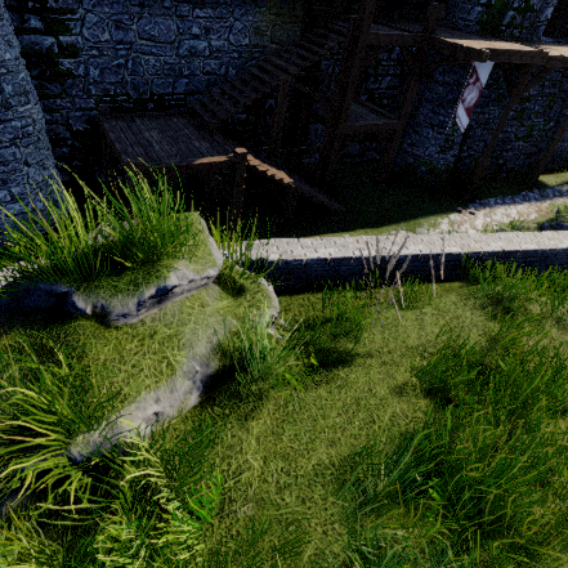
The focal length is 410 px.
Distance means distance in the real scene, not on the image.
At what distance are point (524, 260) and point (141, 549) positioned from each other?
7.02 metres

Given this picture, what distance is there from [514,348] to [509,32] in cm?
1818

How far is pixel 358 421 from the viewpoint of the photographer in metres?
3.97

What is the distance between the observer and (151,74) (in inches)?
537

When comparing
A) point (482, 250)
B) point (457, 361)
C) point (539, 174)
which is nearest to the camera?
point (457, 361)

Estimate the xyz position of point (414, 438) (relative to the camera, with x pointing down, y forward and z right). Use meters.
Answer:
(1.26, 3.60, 1.06)

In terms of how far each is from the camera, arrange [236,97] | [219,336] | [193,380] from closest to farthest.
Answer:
1. [193,380]
2. [219,336]
3. [236,97]

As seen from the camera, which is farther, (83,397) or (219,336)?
(219,336)

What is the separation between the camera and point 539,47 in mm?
16751

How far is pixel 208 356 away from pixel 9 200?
1049 cm

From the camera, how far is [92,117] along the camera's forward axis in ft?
44.4

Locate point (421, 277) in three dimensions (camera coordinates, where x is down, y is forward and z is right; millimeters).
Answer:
(-135, 6815, 2184)

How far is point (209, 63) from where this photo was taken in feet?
47.3

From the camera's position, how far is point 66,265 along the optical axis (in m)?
3.59

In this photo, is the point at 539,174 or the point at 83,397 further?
the point at 539,174

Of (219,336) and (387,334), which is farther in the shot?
(387,334)

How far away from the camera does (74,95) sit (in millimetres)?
12823

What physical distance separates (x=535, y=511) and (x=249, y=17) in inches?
625

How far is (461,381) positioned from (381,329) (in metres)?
1.02

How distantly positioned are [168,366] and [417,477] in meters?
2.20

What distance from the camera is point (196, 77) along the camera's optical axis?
1451 centimetres

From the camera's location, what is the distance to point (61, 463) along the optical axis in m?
2.94

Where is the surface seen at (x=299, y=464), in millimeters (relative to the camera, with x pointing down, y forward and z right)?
(1477, 3557, 109)
